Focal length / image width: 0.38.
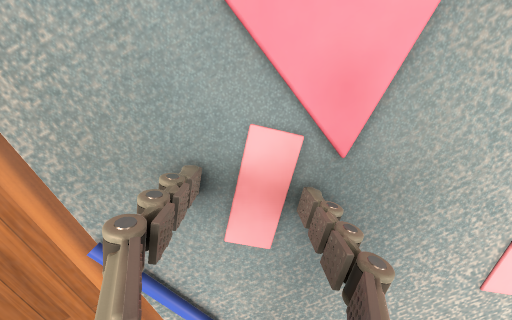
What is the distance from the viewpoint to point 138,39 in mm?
128

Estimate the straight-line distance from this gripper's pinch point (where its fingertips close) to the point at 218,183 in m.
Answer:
0.030

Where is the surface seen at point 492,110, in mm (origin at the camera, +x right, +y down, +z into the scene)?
(170, -36, 148)

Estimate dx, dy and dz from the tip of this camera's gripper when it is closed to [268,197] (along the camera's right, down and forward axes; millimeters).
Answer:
(13, 2, 13)

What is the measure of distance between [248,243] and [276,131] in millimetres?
96

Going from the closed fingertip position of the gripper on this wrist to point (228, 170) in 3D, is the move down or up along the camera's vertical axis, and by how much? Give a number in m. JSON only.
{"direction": "up", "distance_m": 0.020}

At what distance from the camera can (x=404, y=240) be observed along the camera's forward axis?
18.0cm

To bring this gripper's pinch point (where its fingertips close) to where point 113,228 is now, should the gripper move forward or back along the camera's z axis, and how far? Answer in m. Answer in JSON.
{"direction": "back", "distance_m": 0.070}

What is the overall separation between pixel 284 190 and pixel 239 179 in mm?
36

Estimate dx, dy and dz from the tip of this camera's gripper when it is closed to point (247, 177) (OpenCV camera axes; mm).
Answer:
(-3, -14, 8)

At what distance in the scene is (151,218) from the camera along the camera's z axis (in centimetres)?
9.3

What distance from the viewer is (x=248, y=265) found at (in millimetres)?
183

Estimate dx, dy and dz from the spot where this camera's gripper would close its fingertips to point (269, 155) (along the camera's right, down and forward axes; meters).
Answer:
(0.013, -0.031, 0.003)

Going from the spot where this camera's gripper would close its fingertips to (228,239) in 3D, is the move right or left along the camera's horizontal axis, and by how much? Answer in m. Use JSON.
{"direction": "left", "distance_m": 0.019}

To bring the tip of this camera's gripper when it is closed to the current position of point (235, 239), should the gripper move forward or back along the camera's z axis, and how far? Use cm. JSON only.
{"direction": "forward", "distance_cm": 2.4}

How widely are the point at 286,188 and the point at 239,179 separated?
0.120 ft

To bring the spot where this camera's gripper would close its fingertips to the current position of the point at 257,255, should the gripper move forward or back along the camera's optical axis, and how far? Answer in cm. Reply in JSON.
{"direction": "forward", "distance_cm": 3.3}

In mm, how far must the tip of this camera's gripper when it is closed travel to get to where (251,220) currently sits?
28

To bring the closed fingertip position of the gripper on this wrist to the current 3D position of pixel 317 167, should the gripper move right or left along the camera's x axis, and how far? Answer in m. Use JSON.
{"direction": "right", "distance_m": 0.050}

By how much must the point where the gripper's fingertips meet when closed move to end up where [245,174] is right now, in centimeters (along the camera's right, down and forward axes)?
(-0.5, -1.7, 0.7)
